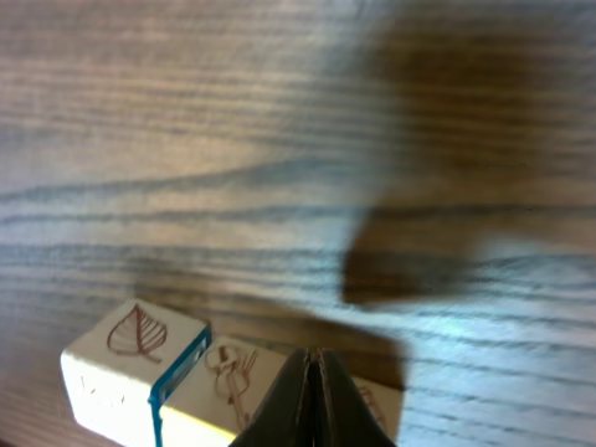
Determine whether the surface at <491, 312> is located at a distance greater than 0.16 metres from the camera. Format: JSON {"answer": false}
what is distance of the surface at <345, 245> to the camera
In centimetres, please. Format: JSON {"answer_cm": 10.1}
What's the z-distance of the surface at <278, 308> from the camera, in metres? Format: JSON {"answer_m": 0.118}
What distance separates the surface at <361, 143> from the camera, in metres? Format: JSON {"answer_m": 0.089}
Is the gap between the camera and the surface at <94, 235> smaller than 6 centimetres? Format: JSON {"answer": false}
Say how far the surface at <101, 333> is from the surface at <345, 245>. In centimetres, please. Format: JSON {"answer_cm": 7.9}
